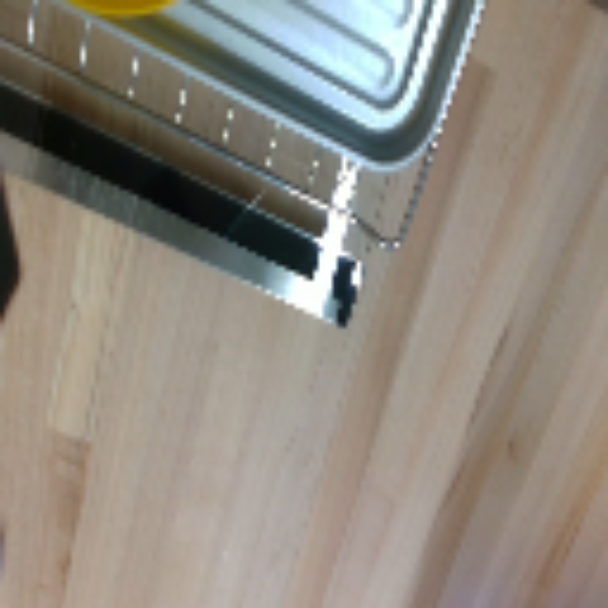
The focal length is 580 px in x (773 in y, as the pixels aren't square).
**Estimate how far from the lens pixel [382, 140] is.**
The depth is 28.8 cm.

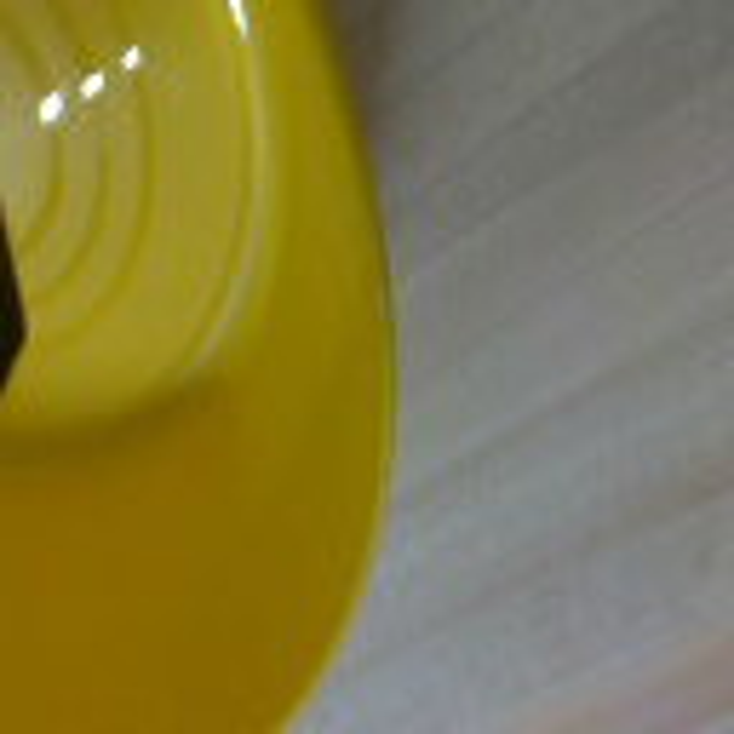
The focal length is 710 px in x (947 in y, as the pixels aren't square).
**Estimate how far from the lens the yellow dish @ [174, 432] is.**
The depth is 12.1 cm.

